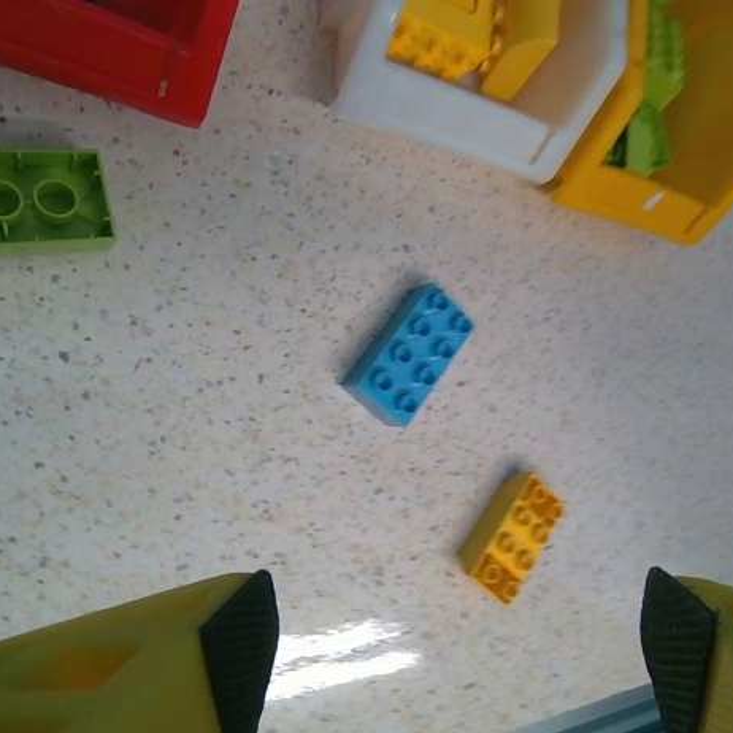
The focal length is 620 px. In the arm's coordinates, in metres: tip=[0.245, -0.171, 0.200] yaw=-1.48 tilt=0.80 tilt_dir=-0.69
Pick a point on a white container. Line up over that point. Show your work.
White container: pixel (527, 135)
Going straight down, the gripper lands at: (185, 486)
Error right in the image ≈ 0.141 m
Error up in the image ≈ 0.166 m
Image right, in the arm's axes = (cos(yaw), sin(yaw)) = (cos(-1.48), sin(-1.48)) = (0.091, -0.996)
Image up, in the arm's axes = (-sin(yaw), cos(yaw)) = (0.996, 0.091)
Move = error right × image right + error up × image up = 0.141 × (0.091, -0.996) + 0.166 × (0.996, 0.091) = (0.178, -0.125) m
New position = tip + move = (0.245, -0.171) + (0.178, -0.125) = (0.423, -0.296) m
Length of the move = √(0.178² + (-0.125)²) = 0.218 m
Lined up already (within 0.02 m)? 0.218 ≥ 0.02, so no
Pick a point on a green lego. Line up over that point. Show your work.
Green lego: pixel (13, 202)
Going straight down, the gripper lands at: (185, 486)
Error right in the image ≈ -0.061 m
Error up in the image ≈ 0.099 m
Image right, in the arm's axes = (cos(yaw), sin(yaw)) = (cos(-1.48), sin(-1.48)) = (0.091, -0.996)
Image up, in the arm's axes = (-sin(yaw), cos(yaw)) = (0.996, 0.091)
Move = error right × image right + error up × image up = -0.061 × (0.091, -0.996) + 0.099 × (0.996, 0.091) = (0.093, 0.070) m
New position = tip + move = (0.245, -0.171) + (0.093, 0.070) = (0.338, -0.101) m
Length of the move = √(0.093² + 0.070²) = 0.116 m
Lined up already (within 0.02 m)? 0.116 ≥ 0.02, so no
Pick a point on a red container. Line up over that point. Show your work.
Red container: pixel (140, 54)
Going straight down, the gripper lands at: (185, 486)
Error right in the image ≈ -0.029 m
Error up in the image ≈ 0.149 m
Image right, in the arm's axes = (cos(yaw), sin(yaw)) = (cos(-1.48), sin(-1.48)) = (0.091, -0.996)
Image up, in the arm's axes = (-sin(yaw), cos(yaw)) = (0.996, 0.091)
Move = error right × image right + error up × image up = -0.029 × (0.091, -0.996) + 0.149 × (0.996, 0.091) = (0.146, 0.042) m
New position = tip + move = (0.245, -0.171) + (0.146, 0.042) = (0.391, -0.129) m
Length of the move = √(0.146² + 0.042²) = 0.152 m
Lined up already (within 0.02 m)? 0.152 ≥ 0.02, so no
